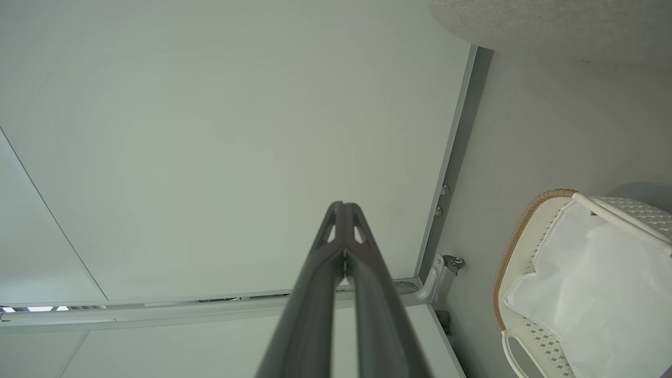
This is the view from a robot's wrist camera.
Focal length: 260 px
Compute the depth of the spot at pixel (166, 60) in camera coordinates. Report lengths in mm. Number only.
529
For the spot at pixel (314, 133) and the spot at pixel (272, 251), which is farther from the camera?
spot at pixel (272, 251)
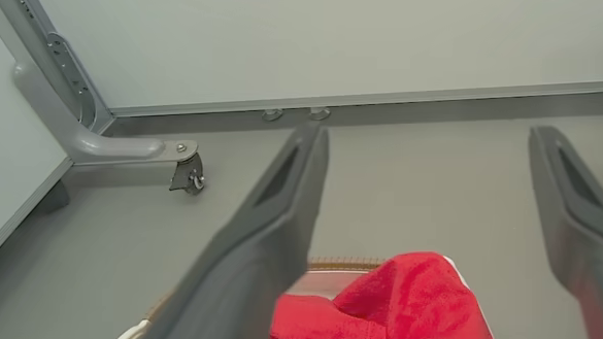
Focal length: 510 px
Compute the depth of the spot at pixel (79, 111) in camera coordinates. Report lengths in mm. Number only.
1031
